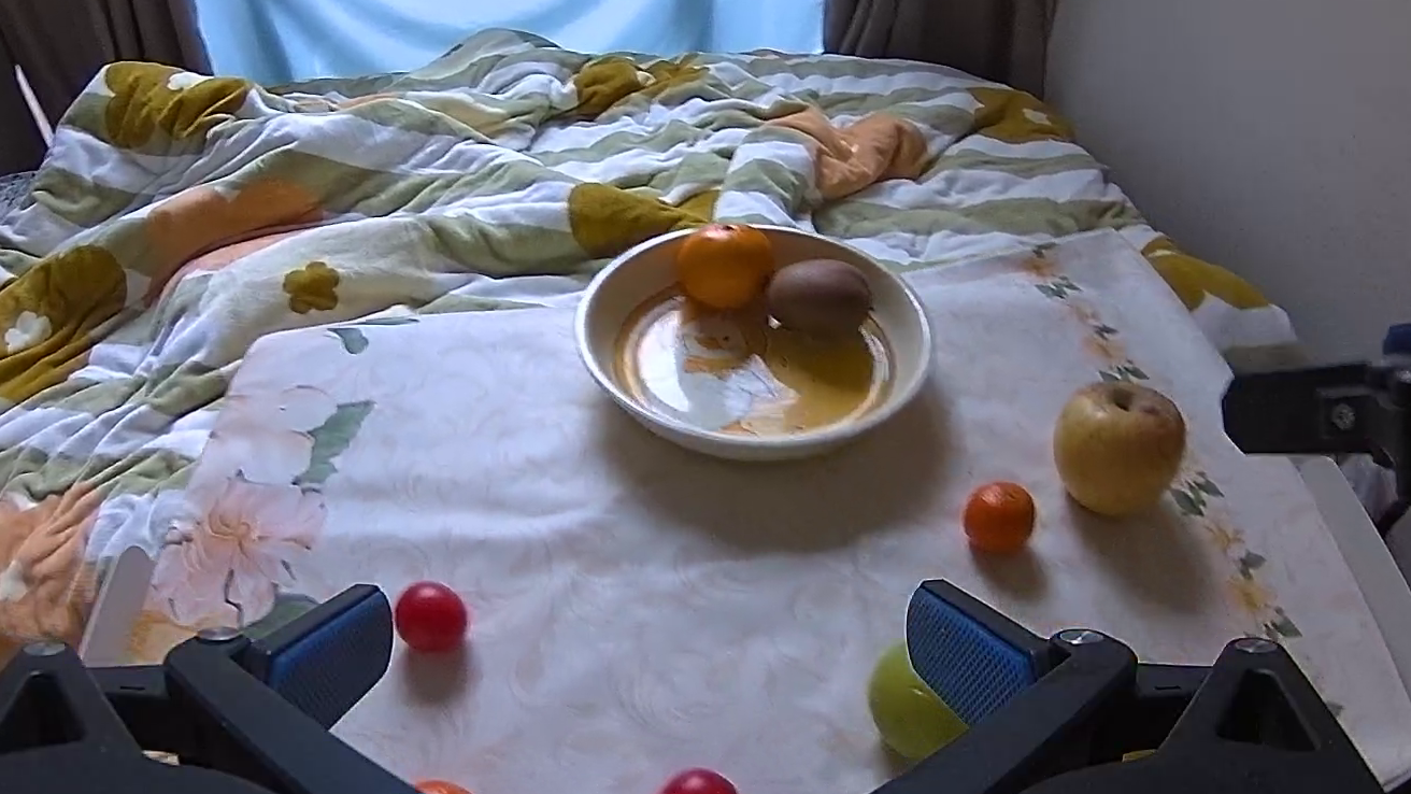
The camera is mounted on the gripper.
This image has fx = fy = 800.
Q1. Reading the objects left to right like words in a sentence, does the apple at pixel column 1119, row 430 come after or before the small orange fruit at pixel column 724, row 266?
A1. after

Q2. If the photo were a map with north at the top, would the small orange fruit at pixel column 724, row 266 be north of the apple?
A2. yes

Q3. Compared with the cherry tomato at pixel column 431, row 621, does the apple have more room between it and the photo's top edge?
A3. no

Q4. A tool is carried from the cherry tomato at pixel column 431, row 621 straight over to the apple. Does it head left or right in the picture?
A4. right

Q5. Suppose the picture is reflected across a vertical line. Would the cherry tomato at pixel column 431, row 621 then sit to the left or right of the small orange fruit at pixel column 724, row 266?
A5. right

